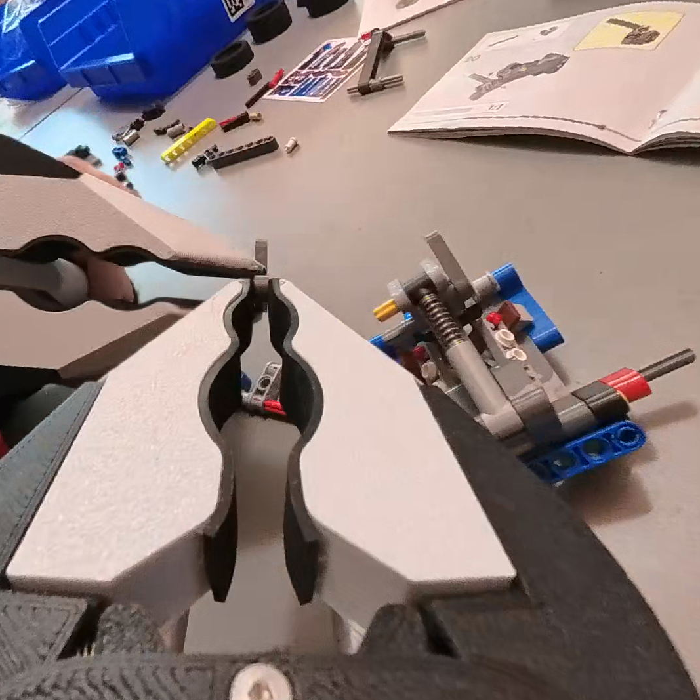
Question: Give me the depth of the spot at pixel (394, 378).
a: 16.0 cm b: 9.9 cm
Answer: b

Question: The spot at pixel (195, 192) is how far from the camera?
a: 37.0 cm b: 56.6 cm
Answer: a

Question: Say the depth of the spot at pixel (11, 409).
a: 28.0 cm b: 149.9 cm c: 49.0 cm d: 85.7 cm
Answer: a

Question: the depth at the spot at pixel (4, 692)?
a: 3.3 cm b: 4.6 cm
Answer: b

